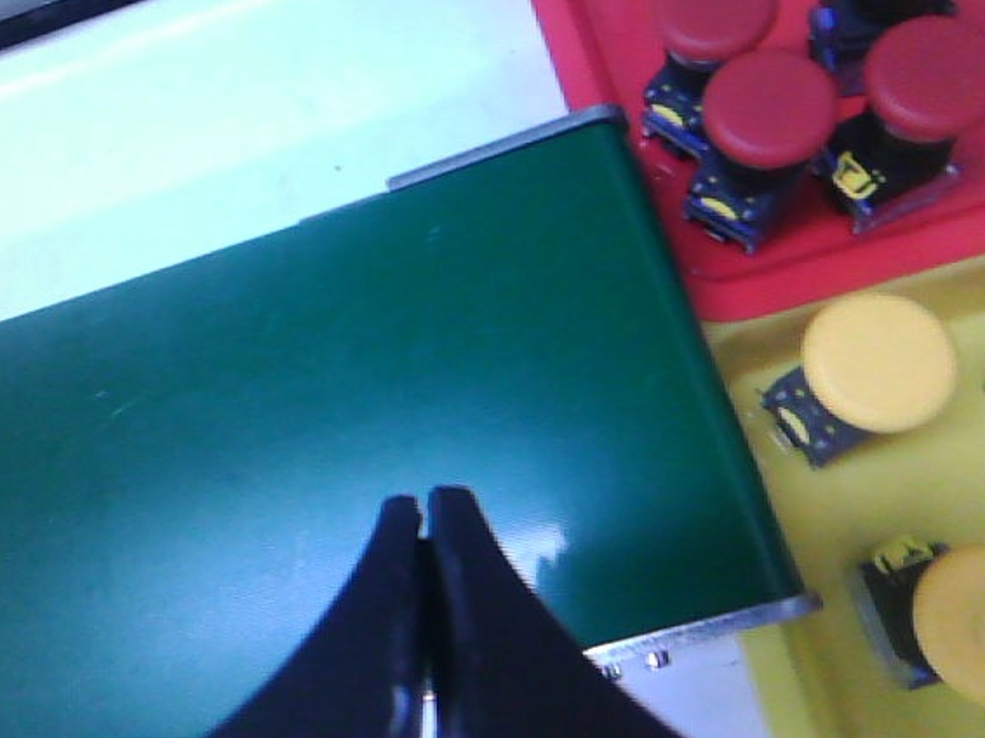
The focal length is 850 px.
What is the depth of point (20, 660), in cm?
26.2
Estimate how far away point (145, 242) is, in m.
0.38
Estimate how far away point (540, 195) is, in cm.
27.0
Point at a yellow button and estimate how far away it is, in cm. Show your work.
Location: (877, 354)
Endpoints: (877, 295), (877, 430)
Apparent span = 430 - 295 = 135 px
Actual span: about 3.7 cm
Distance from the camera = focal length * actual span / apparent span = 850 * 3.7 / 135 = 23.3 cm
